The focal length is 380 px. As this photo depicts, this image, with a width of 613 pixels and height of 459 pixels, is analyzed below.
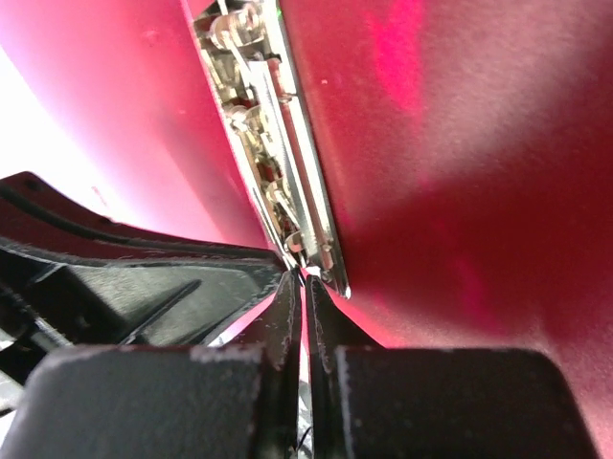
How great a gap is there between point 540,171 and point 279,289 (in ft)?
0.265

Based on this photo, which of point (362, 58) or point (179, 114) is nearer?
point (362, 58)

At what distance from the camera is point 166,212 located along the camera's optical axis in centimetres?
27.7

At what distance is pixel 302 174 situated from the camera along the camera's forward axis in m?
0.108

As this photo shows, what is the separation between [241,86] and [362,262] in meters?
0.064

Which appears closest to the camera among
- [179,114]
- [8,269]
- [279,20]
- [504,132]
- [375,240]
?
[504,132]

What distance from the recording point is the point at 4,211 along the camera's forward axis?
13.9cm

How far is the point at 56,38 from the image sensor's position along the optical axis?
0.793 ft

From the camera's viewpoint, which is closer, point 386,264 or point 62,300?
point 386,264

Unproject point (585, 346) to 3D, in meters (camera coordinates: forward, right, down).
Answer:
(0.073, 0.054, 0.022)

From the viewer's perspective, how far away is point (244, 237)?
0.183 meters

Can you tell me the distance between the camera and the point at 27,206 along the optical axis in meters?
0.150

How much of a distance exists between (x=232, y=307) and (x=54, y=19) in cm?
21.0

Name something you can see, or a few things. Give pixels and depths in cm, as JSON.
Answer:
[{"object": "clip", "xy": [279, 143], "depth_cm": 10.6}, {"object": "folder", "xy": [460, 143], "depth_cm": 6.9}]

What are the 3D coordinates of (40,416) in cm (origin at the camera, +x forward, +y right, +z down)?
(3.0, -2.2, 1.5)

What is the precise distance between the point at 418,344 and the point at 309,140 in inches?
2.83

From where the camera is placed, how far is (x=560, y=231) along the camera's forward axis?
6.4cm

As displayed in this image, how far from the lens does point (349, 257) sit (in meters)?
0.121
